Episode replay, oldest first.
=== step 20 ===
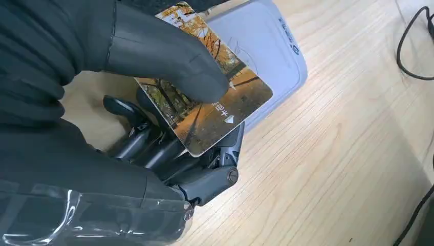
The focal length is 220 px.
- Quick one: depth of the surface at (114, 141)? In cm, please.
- Approx. 28.3 centimetres.
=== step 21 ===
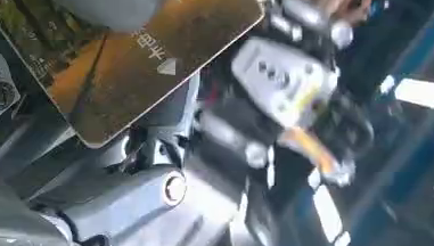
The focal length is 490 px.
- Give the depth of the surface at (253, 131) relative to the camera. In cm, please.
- Approx. 204.1 centimetres.
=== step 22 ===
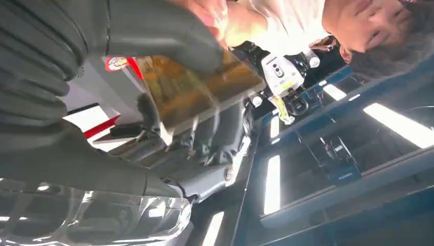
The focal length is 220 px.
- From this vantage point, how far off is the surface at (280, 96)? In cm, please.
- Approx. 199.1 centimetres.
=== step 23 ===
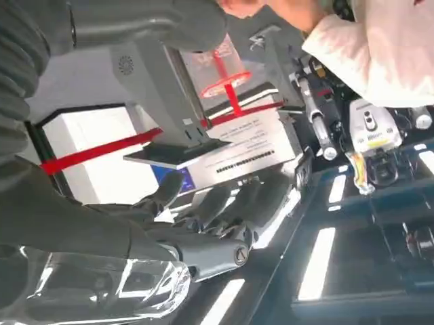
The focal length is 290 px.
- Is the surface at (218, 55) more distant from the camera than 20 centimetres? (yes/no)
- Yes.
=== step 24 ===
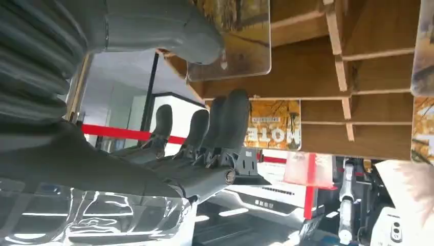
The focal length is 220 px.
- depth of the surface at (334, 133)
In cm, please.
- Approx. 17.2 centimetres.
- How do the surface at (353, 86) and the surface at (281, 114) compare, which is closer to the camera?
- The surface at (353, 86).
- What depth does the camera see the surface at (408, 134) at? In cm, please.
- Approx. 14.8 centimetres.
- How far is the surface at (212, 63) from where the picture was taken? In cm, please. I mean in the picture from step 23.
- Approx. 45.1 centimetres.
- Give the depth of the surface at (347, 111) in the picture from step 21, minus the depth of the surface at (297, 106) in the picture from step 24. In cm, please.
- 191.1 centimetres.
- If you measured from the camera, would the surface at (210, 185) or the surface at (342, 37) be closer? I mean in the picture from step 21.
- The surface at (342, 37).
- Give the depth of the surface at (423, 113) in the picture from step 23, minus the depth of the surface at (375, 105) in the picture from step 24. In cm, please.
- 161.3 centimetres.
